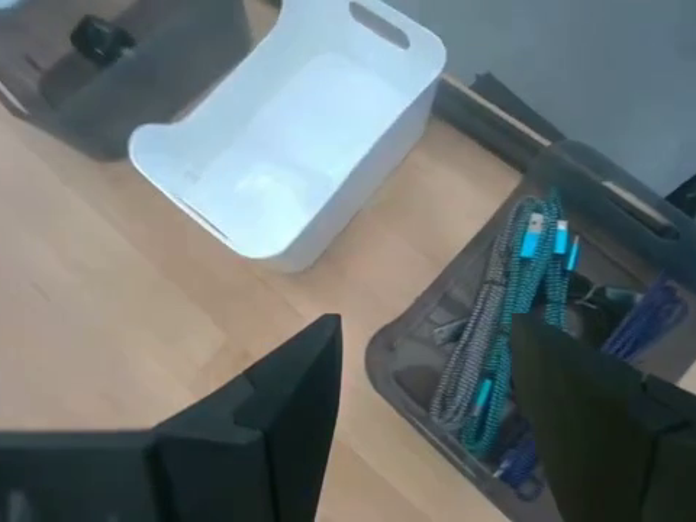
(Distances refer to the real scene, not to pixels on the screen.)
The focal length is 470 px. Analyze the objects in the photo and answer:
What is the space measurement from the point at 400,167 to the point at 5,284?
0.331 metres

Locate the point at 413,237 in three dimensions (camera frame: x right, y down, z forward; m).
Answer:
(0.052, -0.018, 0.363)

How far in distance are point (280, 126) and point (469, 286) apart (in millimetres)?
207

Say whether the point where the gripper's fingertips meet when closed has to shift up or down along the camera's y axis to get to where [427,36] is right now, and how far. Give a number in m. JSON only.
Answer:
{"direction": "up", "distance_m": 0.173}

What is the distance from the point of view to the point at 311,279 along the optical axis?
0.363 metres

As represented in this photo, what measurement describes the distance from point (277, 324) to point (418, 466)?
0.142 m

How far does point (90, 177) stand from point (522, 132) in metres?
0.357

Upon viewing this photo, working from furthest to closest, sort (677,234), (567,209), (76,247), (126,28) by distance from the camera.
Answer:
1. (126,28)
2. (76,247)
3. (567,209)
4. (677,234)

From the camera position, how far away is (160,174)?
0.317 m

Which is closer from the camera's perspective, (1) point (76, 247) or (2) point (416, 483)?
(2) point (416, 483)

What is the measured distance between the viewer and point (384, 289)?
35.5 centimetres

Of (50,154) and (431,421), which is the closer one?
(431,421)

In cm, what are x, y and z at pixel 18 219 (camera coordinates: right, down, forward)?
(-27.4, -3.4, 40.1)

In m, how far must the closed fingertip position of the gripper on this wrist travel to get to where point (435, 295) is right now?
0.207

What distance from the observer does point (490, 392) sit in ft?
0.973

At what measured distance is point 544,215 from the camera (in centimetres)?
29.5

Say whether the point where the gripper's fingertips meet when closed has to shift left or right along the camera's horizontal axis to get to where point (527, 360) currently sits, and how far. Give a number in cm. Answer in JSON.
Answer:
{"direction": "right", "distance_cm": 1.9}

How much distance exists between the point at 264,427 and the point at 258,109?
0.367 m

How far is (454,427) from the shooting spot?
306 mm

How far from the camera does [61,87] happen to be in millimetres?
426

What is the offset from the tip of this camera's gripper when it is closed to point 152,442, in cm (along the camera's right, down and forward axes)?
(-3.0, -0.5, -7.2)

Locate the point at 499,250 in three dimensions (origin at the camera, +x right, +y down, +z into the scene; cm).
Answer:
(10.0, -0.7, 30.5)

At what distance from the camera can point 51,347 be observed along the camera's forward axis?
368 mm

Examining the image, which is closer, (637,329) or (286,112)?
(637,329)

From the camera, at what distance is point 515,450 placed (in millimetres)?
295

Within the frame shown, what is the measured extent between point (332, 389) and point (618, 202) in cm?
28.6

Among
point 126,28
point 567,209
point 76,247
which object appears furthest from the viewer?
point 126,28
